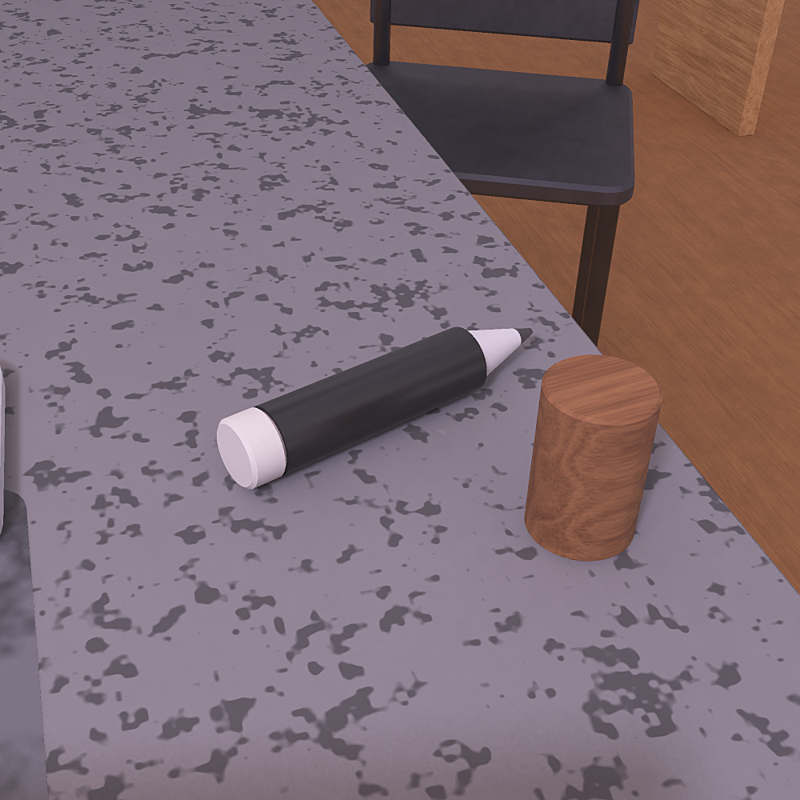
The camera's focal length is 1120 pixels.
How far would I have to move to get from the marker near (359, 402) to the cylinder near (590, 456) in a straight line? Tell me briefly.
Looks like 0.065 metres.
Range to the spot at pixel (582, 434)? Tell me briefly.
0.236 metres or so.
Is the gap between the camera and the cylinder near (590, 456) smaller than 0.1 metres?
no
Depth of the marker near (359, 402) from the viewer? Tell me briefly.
About 0.278 metres.
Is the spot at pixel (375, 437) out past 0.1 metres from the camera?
yes
